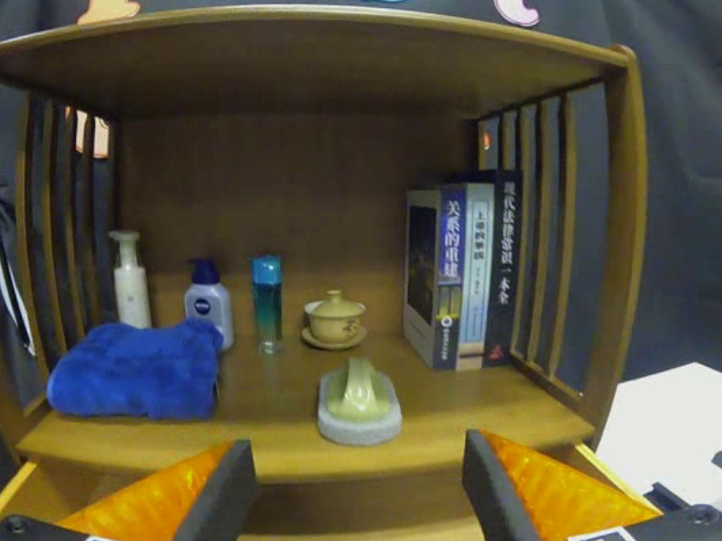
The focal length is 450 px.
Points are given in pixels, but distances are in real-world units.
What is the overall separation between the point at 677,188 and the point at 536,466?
1.248 metres

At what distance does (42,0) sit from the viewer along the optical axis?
31.48 inches

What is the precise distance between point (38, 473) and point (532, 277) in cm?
57.3

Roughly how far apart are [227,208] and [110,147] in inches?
8.15

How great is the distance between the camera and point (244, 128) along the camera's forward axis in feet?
1.963

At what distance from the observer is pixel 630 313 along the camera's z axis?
1.085ft

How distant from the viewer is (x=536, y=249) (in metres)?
0.479

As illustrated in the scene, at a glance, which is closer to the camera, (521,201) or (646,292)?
(521,201)

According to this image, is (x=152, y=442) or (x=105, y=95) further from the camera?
(x=105, y=95)

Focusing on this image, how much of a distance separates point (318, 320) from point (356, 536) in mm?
321

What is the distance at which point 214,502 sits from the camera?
0.325 ft

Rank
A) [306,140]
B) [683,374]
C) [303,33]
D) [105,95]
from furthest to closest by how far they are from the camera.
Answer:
1. [683,374]
2. [306,140]
3. [105,95]
4. [303,33]

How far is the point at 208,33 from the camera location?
27.9 centimetres

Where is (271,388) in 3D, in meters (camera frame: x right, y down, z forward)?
(-0.102, 0.153, 0.482)

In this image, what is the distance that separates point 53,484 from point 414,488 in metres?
0.385

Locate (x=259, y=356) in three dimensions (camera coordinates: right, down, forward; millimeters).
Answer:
(-137, 133, 576)

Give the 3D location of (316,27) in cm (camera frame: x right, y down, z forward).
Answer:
(-3.4, -20.7, 28.4)

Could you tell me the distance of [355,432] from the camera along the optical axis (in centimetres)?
35.8

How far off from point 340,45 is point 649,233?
103.8 cm

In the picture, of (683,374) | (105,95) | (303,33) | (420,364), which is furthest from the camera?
(683,374)

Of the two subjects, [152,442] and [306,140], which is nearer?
[152,442]

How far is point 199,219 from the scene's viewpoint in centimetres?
61.5

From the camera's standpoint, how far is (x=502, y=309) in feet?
1.704
